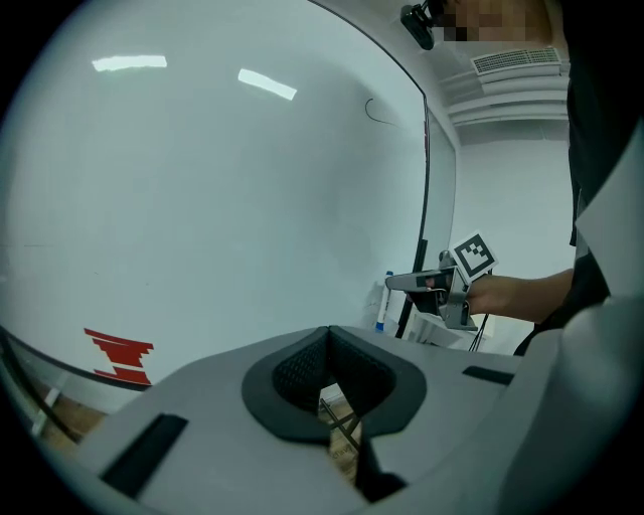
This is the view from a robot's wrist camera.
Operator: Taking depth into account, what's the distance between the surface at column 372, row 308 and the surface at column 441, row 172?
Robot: 151.2 centimeters
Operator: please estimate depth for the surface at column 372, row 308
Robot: 33.6 centimeters
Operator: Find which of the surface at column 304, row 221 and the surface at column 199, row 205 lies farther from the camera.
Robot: the surface at column 304, row 221
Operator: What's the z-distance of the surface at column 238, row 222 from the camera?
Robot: 16.6 centimeters
